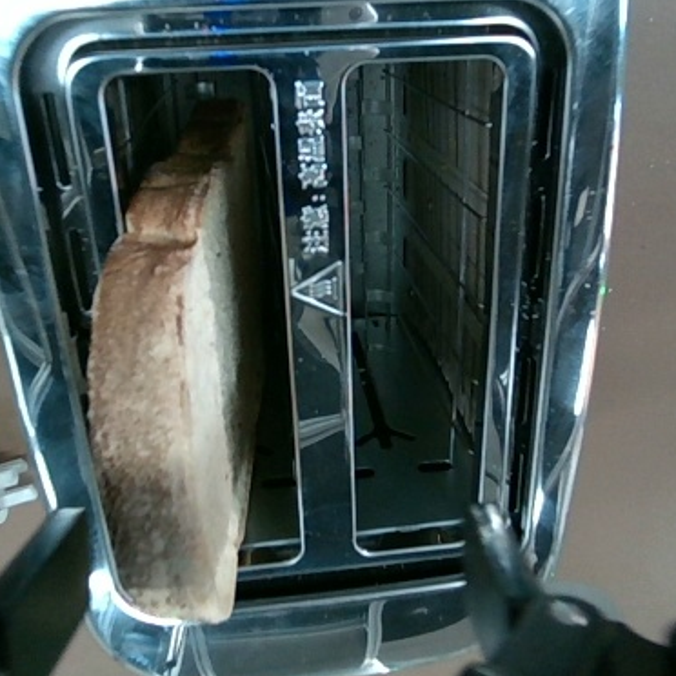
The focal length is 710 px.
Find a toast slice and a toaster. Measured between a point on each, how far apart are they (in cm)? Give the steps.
Toast slice: at (182, 402), depth ≈ 13.6 cm
Toaster: at (282, 57), depth ≈ 14.9 cm
Difference across the image ≈ 7.3 cm
Depth difference = 14.9 - 13.6 = 1.3 cm
Total distance = √(difference across the image² + depth difference²) = √(7.3² + 1.3²) = 7.4 cm
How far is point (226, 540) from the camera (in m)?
0.17
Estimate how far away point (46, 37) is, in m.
0.14
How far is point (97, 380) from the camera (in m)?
0.14
